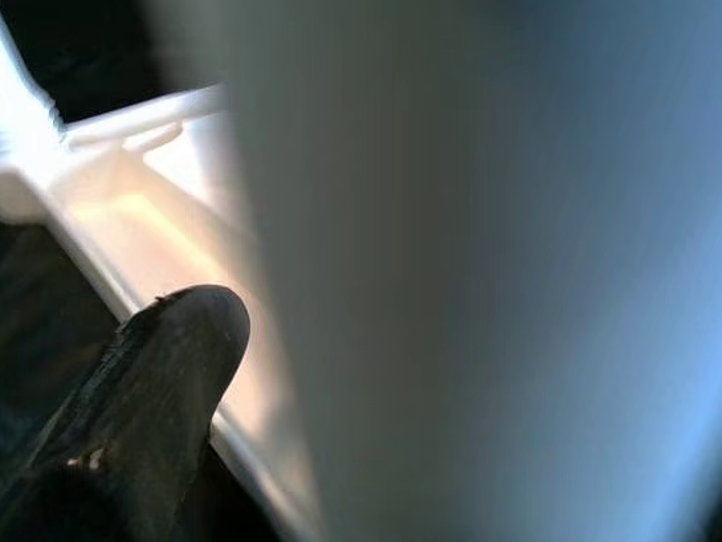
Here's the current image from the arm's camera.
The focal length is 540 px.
- Estimate depth: the point at (58, 154).
- roughly 11.3 in
- Compute the depth of the point at (160, 533) in camera coordinates.
- roughly 2.3 in
- For this photo, is the point at (32, 228) or the point at (172, 354) closer to the camera?
- the point at (172, 354)
- Tell me how far into the scene the point at (32, 195) sits, measured from the camera.
- roughly 10.5 in
- Is the point at (25, 186) further back in the scene than the point at (4, 304)?
- yep
- The point at (4, 304) is how far from the point at (172, 354)?
- roughly 7.7 in
